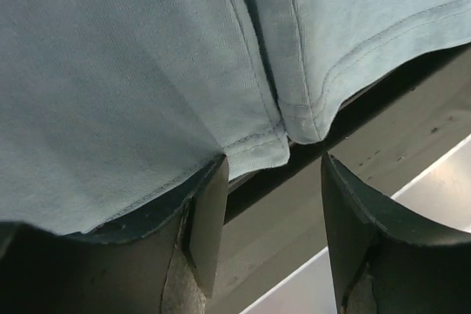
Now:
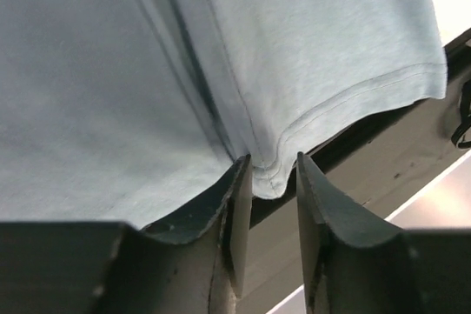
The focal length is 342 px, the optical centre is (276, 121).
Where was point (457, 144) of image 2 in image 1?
out of view
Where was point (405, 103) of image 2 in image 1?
[462, 41]
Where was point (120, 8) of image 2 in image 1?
out of view
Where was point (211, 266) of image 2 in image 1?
on the gripper
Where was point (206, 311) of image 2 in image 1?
on the gripper
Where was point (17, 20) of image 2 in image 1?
out of view
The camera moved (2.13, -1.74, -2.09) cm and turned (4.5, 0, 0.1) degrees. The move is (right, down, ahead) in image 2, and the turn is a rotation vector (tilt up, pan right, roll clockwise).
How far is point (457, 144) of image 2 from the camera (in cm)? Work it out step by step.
Match in image 1: out of view, so can't triangulate
Depth ≈ 28.1 cm
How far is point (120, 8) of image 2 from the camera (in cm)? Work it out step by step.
Match in image 1: out of view, so can't triangulate
Depth ≈ 9.8 cm
